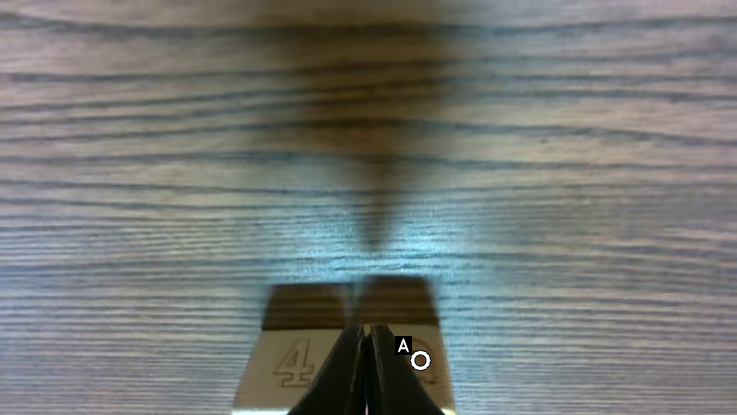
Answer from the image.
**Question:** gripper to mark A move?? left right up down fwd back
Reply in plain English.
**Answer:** To get to mark A: 1.7 cm to the right, 1.8 cm down and 1.1 cm forward.

